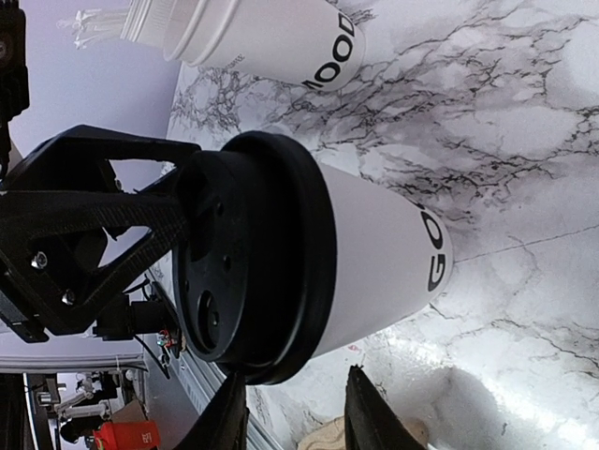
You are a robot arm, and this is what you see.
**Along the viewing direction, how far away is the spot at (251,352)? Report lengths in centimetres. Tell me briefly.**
The distance from the camera to the spot at (251,352) is 8.5 cm.

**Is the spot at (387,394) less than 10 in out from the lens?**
Yes.

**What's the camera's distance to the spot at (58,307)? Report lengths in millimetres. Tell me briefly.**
The estimated depth of the spot at (58,307) from the camera is 108 mm.

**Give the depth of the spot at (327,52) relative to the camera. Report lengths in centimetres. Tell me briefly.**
The distance from the camera to the spot at (327,52) is 19.4 cm.

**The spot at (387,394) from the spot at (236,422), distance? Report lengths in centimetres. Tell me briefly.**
Taking depth into account, the spot at (387,394) and the spot at (236,422) are 13.7 cm apart.

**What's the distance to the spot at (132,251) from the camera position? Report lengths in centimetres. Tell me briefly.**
From where the picture was taken, the spot at (132,251) is about 11.4 cm away.

